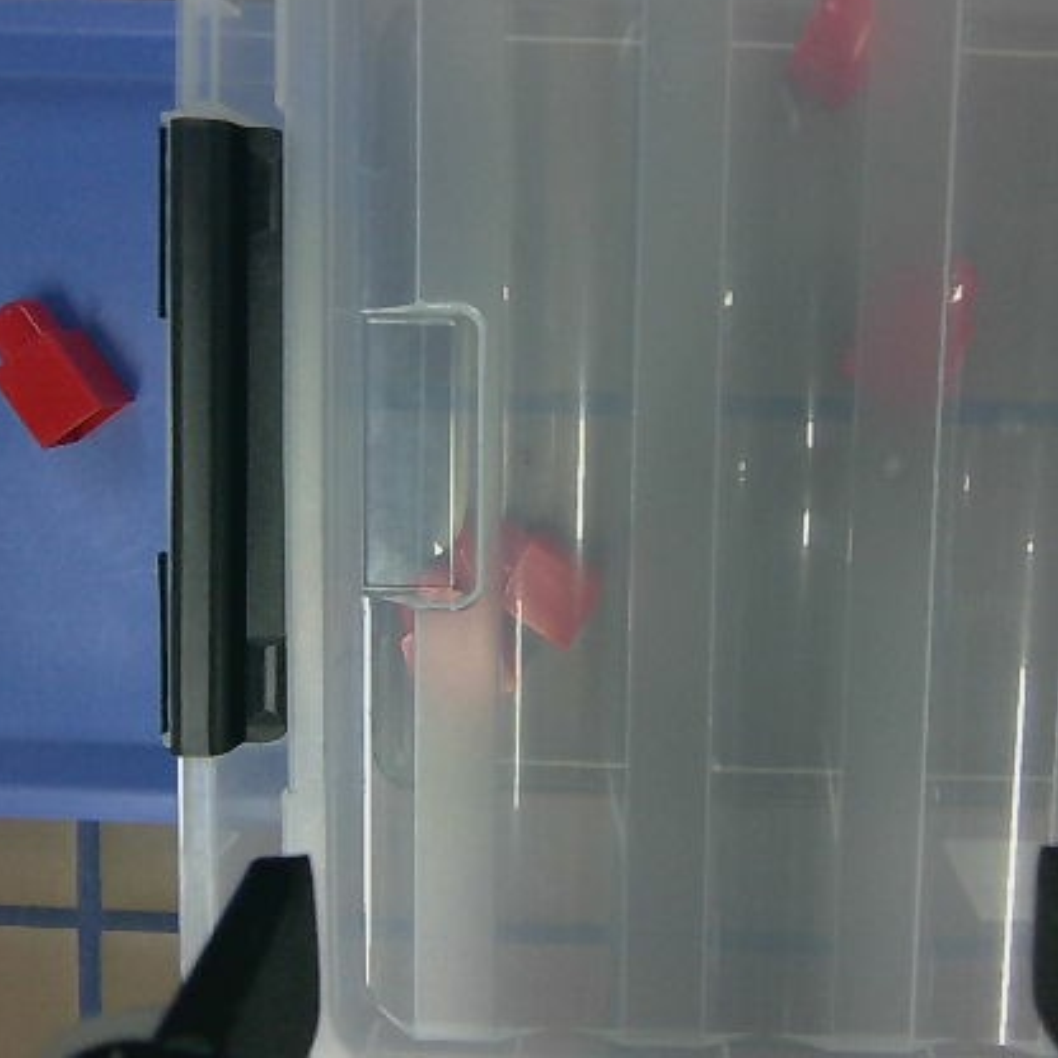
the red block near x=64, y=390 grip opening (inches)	1.5
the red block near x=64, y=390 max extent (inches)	2.3
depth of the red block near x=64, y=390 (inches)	17.8
